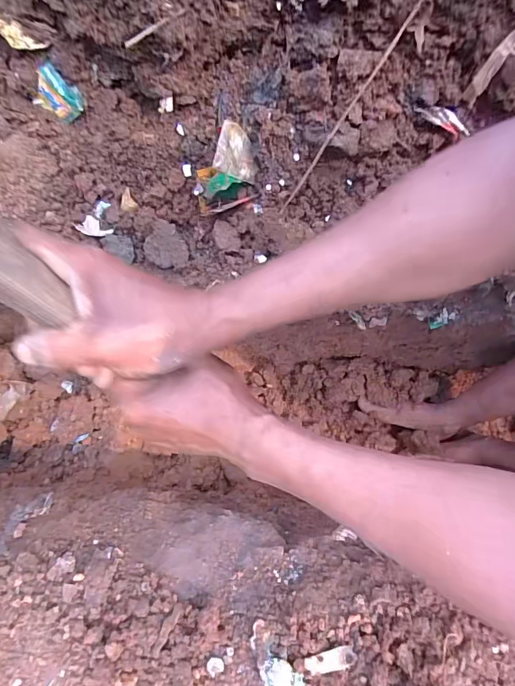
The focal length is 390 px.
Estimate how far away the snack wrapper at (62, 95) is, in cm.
51.4
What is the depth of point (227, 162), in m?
0.490
